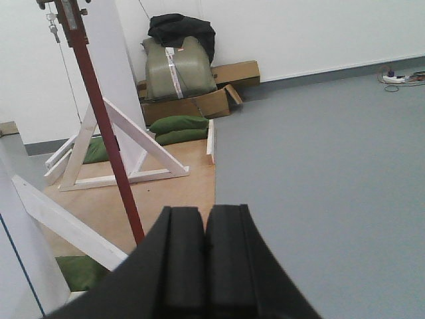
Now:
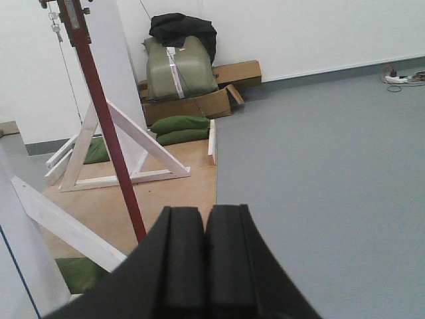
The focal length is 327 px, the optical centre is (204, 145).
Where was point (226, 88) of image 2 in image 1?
[224, 88]
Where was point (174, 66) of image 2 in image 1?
[173, 66]
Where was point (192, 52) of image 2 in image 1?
[191, 53]
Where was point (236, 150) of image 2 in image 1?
[234, 150]
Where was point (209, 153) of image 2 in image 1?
[208, 152]
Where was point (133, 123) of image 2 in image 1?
[132, 123]
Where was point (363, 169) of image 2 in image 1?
[360, 168]
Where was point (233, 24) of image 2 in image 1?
[231, 25]
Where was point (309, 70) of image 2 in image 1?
[307, 70]
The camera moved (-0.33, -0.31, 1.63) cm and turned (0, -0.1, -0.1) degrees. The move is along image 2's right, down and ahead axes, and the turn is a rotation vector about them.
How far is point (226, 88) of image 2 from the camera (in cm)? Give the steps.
Match in image 1: (224, 88)
Lens distortion: small
Corrected for the turn = (224, 88) rotated by (0, 0.1, 0.1) degrees = (225, 88)
Disparity in x = 225 - 226 = -1 px, too small to triangulate
Estimated depth ≈ 294.5 cm
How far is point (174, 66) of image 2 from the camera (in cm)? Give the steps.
Match in image 1: (173, 66)
Lens distortion: small
Corrected for the turn = (173, 66) rotated by (0, 0.1, 0.1) degrees = (174, 66)
Disparity in x = 174 - 174 = 0 px, too small to triangulate
Estimated depth ≈ 285.5 cm
